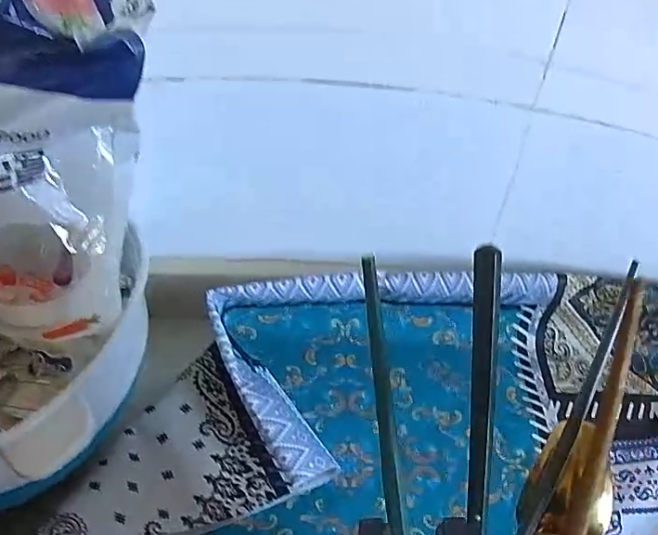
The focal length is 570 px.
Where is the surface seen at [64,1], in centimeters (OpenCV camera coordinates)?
(-8.7, -9.0, 15.7)

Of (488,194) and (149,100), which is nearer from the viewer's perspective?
(149,100)

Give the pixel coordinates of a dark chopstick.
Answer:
(485,381)

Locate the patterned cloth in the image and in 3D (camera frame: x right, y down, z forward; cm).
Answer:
(306, 371), at (-1.5, 6.7, 37.1)

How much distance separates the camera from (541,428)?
0.343m

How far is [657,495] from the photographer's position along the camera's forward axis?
1.001 feet

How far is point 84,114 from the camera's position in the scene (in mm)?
206

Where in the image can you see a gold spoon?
(571, 480)

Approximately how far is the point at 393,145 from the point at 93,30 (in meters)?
0.200

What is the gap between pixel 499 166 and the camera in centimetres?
33.1

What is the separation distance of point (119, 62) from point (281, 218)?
185 mm

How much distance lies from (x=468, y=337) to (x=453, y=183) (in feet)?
0.387

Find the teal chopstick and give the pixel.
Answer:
(393, 463)

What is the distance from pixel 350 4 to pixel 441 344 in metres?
0.236

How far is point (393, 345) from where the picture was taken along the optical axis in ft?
1.276

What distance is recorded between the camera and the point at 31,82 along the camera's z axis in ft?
0.614

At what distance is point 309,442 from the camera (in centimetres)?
30.1

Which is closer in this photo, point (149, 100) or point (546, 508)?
point (546, 508)

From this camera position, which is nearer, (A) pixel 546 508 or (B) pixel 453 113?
(A) pixel 546 508

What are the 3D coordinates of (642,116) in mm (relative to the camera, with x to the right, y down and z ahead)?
(180, -99, 297)

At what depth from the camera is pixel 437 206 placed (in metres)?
0.353
